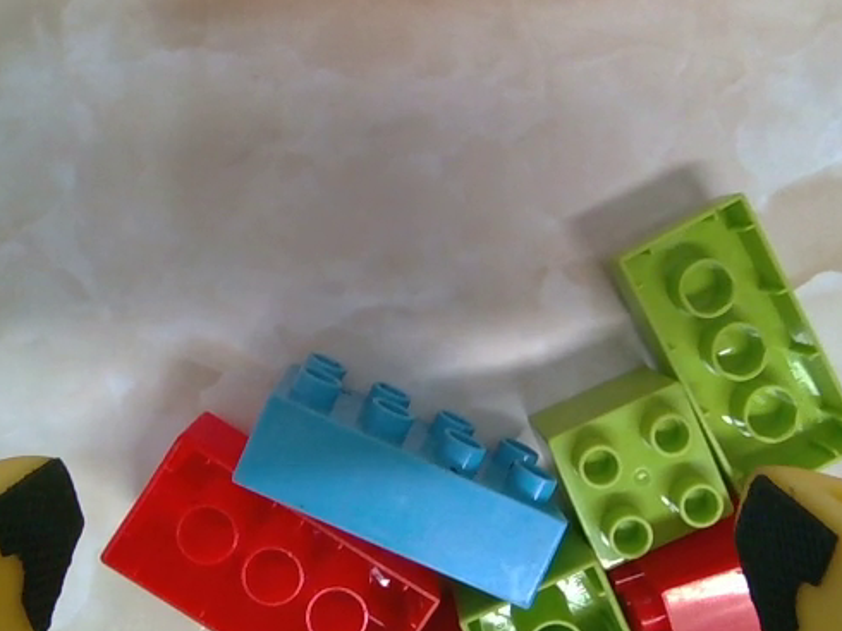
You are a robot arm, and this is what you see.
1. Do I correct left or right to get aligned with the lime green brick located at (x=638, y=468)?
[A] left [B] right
[B] right
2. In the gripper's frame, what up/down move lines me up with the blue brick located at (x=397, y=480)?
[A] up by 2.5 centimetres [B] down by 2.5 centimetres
[B] down by 2.5 centimetres
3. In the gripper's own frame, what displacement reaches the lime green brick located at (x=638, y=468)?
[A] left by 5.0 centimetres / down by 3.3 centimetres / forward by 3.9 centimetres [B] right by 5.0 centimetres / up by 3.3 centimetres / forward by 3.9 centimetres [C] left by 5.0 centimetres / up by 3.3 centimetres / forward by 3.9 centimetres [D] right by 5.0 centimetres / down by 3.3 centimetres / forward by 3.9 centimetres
[D] right by 5.0 centimetres / down by 3.3 centimetres / forward by 3.9 centimetres
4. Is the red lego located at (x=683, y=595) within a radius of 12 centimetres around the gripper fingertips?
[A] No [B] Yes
[B] Yes
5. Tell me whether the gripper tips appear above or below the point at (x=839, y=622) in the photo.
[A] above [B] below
[A] above
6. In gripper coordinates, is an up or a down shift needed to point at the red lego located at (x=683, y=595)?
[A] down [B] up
[A] down
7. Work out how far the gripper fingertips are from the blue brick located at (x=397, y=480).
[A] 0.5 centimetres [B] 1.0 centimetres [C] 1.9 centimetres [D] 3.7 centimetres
[D] 3.7 centimetres
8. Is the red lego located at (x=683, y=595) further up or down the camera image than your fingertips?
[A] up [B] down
[B] down
